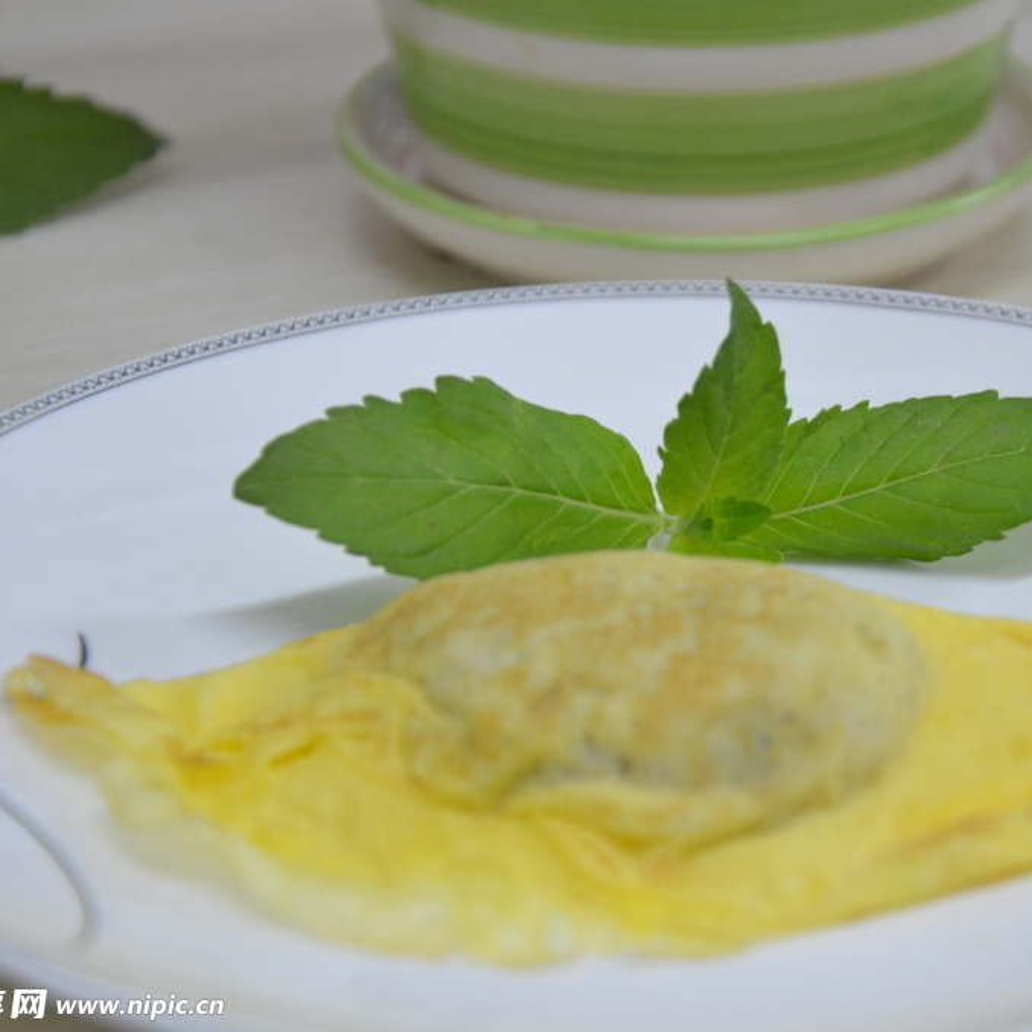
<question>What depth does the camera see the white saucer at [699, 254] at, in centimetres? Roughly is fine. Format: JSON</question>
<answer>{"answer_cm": 39}</answer>
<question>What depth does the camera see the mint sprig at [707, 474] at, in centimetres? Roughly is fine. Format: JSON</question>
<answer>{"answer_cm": 31}</answer>
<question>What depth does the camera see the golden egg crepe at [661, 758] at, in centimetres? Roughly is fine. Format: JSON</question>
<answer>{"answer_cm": 27}</answer>
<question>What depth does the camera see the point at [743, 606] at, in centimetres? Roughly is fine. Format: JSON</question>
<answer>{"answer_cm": 28}</answer>
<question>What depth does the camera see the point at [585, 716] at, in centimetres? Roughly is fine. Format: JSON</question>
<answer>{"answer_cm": 27}</answer>
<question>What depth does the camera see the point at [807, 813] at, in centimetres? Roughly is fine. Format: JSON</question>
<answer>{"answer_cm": 27}</answer>
